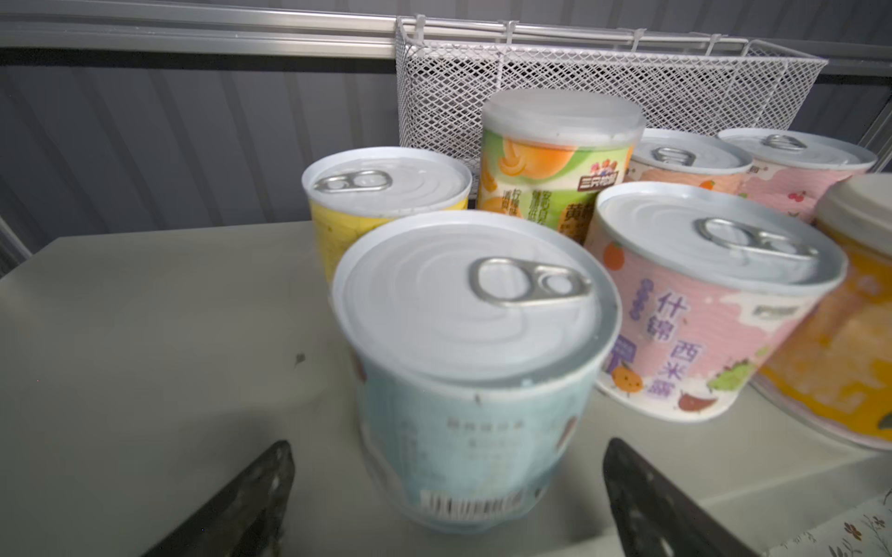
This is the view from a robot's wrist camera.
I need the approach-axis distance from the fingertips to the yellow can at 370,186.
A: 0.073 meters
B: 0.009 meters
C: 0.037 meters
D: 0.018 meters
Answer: A
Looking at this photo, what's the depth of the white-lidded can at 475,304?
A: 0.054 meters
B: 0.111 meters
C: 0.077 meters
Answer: C
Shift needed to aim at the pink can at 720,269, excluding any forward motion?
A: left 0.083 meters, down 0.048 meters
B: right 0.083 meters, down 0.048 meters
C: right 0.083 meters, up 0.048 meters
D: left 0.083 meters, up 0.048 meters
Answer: C
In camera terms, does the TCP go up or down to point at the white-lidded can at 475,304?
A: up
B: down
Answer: A
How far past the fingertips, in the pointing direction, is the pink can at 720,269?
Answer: 0.022 meters.
